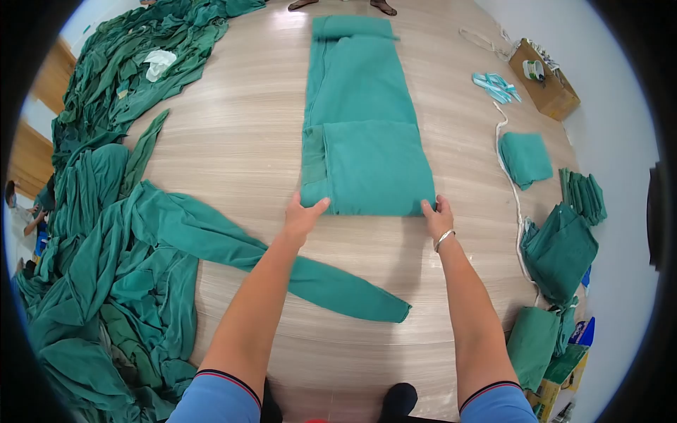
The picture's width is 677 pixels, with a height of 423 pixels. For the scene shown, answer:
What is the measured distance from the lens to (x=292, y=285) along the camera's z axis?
0.474 metres

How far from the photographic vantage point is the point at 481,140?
553 millimetres

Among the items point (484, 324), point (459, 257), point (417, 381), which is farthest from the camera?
point (417, 381)

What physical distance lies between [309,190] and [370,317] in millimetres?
315

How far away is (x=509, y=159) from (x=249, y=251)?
778mm

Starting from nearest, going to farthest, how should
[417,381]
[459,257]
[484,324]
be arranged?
[484,324] < [459,257] < [417,381]

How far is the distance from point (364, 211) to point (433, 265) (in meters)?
0.225

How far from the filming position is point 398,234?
50.1cm

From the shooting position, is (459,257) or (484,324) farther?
(459,257)

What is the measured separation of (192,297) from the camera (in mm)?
447

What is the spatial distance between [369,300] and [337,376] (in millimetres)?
212

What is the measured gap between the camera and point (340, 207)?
46.3 centimetres

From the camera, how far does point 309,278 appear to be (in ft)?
1.582

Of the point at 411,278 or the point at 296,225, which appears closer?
the point at 296,225

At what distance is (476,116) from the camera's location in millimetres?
571

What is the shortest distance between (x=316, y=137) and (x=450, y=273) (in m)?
0.431

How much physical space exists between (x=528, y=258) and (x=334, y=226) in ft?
1.952

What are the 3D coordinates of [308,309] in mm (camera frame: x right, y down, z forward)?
(-62, 211, 452)

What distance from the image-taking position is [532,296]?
442 mm

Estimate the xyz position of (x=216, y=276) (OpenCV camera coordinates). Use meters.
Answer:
(-0.307, 0.155, 0.476)

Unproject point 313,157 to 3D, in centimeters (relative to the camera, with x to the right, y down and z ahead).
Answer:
(-5.7, -14.4, 51.5)

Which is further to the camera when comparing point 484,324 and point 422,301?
point 422,301

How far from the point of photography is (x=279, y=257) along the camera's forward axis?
309mm
